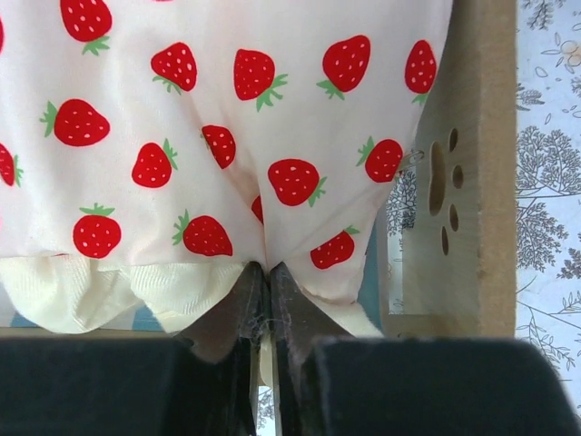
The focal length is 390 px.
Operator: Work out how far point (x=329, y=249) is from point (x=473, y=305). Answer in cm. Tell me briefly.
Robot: approx 5.7 cm
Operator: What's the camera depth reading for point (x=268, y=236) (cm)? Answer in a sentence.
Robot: Point (x=268, y=236) sits about 15.3 cm away.
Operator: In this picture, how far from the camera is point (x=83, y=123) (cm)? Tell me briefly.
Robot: 14.6 cm or so.
